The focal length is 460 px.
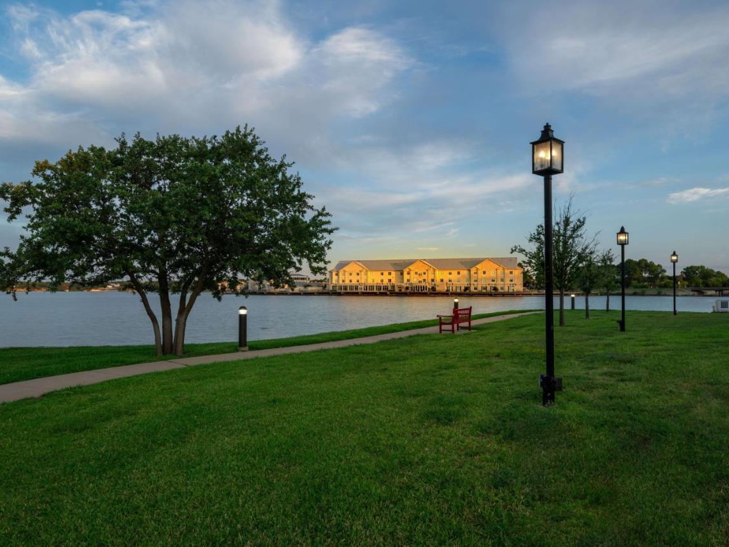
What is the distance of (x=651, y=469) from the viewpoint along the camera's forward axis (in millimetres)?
4353

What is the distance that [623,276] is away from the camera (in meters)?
18.1

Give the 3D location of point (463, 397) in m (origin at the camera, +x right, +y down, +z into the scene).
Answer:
(1.52, 1.91, 6.93)

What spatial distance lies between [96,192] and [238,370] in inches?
305

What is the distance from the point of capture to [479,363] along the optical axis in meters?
10.0

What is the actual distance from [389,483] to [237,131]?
13968 mm

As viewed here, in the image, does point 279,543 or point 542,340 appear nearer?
point 279,543

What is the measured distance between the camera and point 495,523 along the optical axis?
3.61 metres

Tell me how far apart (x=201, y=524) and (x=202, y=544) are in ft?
0.85

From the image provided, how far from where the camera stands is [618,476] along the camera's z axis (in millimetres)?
4281

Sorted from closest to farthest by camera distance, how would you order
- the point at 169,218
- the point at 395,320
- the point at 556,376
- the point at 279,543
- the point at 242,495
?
the point at 279,543, the point at 242,495, the point at 556,376, the point at 169,218, the point at 395,320

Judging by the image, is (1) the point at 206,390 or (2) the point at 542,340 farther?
(2) the point at 542,340

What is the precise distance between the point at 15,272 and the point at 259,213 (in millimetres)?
7258

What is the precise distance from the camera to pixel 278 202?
1547cm

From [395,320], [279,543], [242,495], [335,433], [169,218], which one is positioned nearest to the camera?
[279,543]

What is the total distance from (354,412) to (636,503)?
362cm

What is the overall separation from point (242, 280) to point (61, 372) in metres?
6.47

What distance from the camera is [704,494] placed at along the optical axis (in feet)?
12.8

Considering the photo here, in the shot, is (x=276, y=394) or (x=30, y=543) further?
(x=276, y=394)

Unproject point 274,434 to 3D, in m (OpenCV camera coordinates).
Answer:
(-1.10, 1.98, 5.66)

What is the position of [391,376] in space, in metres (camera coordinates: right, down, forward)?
(0.55, 2.06, 9.10)

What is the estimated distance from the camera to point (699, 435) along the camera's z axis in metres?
5.06

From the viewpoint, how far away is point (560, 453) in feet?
15.8
